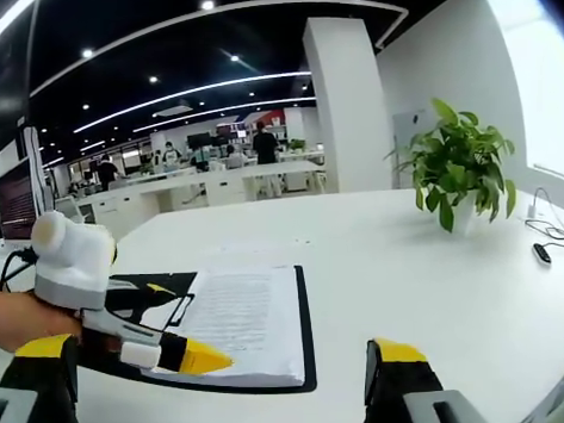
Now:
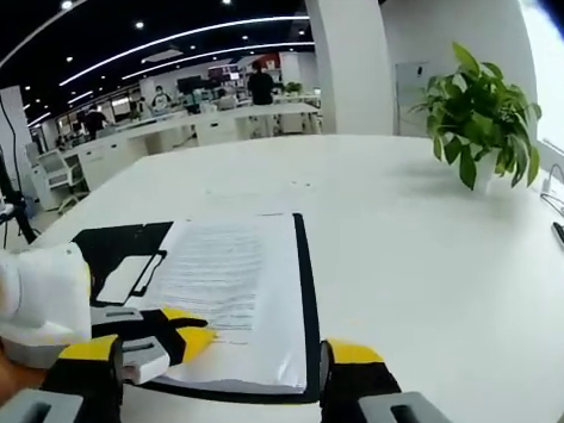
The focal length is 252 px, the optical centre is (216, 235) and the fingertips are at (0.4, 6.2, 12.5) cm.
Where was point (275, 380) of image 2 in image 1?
[284, 372]
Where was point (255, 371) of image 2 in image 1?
[267, 370]
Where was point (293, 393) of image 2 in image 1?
[295, 386]
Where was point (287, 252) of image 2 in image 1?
[290, 294]
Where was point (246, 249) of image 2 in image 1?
[257, 292]
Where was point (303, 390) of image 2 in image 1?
[302, 383]
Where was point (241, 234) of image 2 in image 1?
[253, 280]
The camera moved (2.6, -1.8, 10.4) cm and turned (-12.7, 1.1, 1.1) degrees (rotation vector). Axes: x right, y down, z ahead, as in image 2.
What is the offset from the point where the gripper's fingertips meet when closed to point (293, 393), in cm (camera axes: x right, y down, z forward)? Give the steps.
In image 1: (295, 386)
Lens distortion: large, but it has little effect on this depth
With the camera's turn undone = (295, 386) rotated by (12.7, -1.1, -1.1) degrees = (284, 316)
Disparity in y = 316 - 393 = -77 px
Pixels from centre = 316 - 235 = 81 px
Depth = (focal length × move down - pixels from centre × move ahead) / disparity = (252 × (-1.8) - 81 × 10.4) / (-77) = (-453.6 - 842.4) / (-77) = -1296 / (-77) = 16.8 cm
Right of the camera ≈ 6.3 cm
Down from the camera ≈ 12.8 cm
Offset = (right, down, depth) - fingertips = (6.3, 12.8, 16.8) - (0.4, 6.2, 12.5) = (5.9, 6.6, 4.3) cm
Between the fingers? no
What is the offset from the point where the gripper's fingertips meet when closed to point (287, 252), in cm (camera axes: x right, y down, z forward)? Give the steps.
In image 1: (290, 294)
Lens distortion: too large to triangulate
Depth by eye ≈ 32.4 cm
Right of the camera ≈ 9.5 cm
Down from the camera ≈ 2.2 cm
Offset = (right, down, depth) - fingertips = (9.5, 2.2, 32.4) - (0.4, 6.2, 12.5) = (9.1, -4.0, 19.9) cm
Between the fingers? no
